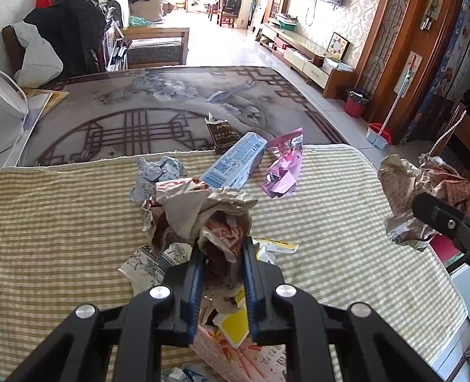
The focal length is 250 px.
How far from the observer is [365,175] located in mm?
454

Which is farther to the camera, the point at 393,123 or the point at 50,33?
the point at 393,123

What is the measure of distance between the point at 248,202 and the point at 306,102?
58.9 cm

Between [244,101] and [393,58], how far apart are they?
2223 mm

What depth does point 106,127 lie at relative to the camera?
420 millimetres

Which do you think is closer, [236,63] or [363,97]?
[363,97]

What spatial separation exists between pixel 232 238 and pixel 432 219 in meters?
0.13

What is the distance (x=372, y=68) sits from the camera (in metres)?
2.09

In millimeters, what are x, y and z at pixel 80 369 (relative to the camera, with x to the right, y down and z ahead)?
(-37, 45, 40)

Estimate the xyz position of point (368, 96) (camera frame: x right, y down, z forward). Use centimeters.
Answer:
(144.5, -99.4, 222.7)

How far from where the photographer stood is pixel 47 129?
38.8cm

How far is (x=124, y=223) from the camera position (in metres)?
0.30

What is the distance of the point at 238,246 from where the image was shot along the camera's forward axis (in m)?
0.11

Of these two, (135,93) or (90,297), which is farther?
(135,93)

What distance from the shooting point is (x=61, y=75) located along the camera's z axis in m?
0.54

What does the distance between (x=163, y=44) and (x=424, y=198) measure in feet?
6.88

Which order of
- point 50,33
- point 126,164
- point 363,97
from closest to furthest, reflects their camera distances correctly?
point 126,164
point 50,33
point 363,97

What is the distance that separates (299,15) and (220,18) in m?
1.78

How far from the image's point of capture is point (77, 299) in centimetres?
21.9

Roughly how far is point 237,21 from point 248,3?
0.46 m

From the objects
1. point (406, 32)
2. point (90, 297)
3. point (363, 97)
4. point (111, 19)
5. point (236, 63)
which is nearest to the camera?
point (90, 297)

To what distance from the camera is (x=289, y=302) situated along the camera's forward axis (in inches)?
2.79

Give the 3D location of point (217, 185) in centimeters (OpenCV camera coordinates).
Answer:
(-2.2, -0.7, 30.6)
